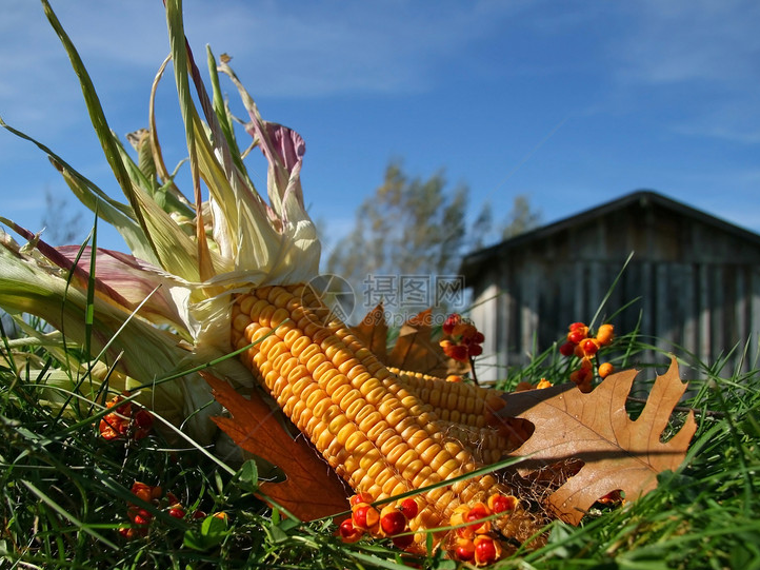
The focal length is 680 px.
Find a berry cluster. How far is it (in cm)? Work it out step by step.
Pixel: (461, 523)
Endpoints: (343, 521), (493, 533)
Span in the image = √((493 - 343)² + (533 - 521)²) = 150 px
True span ≈ 8.3 cm
Depth = focal length · true span / span in the image = 680 · 8.3 / 150 = 37.6 cm
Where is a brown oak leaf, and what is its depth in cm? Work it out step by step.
Pixel: (602, 438)
Endpoints: (512, 453), (695, 424)
Span in the image = √((695 - 512)² + (453 - 424)²) = 185 px
True span ≈ 11.0 cm
Depth = focal length · true span / span in the image = 680 · 11.0 / 185 = 40.4 cm
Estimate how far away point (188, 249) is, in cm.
52.2
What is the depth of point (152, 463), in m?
0.472
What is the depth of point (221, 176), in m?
0.522
